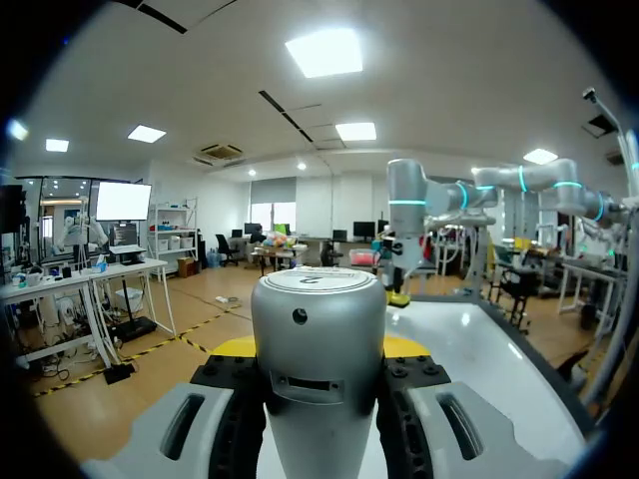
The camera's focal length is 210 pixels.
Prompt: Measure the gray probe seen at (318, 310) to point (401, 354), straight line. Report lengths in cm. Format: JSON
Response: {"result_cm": 5}

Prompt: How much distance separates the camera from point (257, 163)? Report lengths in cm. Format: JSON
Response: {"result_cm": 429}

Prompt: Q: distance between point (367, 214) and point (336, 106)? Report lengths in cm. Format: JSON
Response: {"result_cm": 284}

